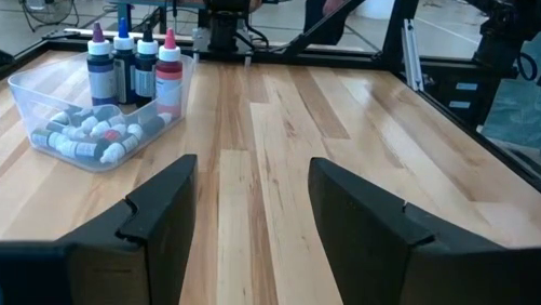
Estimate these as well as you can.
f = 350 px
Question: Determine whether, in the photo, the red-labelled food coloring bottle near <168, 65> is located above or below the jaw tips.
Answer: Above

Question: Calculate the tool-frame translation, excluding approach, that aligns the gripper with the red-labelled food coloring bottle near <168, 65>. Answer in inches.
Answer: 3.5 inches to the left, then 1.7 inches down

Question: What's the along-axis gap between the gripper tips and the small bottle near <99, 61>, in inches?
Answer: 15.0 inches

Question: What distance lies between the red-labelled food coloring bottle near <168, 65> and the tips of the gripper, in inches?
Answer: 14.6 inches

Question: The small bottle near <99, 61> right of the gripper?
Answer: No

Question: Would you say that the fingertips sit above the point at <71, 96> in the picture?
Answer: No

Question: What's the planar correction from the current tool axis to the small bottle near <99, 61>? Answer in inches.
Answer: 7.4 inches to the left, then 1.6 inches down

